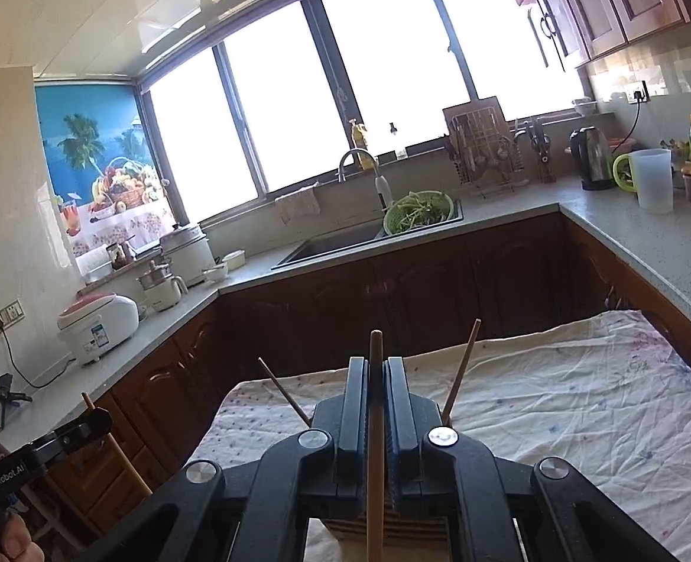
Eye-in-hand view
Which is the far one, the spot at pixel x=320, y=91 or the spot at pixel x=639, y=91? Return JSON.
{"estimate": "spot at pixel x=320, y=91"}
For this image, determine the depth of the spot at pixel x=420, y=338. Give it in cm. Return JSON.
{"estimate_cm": 140}
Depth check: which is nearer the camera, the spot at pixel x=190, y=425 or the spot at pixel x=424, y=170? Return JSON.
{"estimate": "spot at pixel x=190, y=425"}
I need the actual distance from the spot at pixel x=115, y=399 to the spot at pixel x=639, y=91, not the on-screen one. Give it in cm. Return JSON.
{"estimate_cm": 225}
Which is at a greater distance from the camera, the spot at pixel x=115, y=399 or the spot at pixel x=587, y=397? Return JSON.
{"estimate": "spot at pixel x=115, y=399"}
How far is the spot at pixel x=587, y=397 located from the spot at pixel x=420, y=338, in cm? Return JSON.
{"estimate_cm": 101}
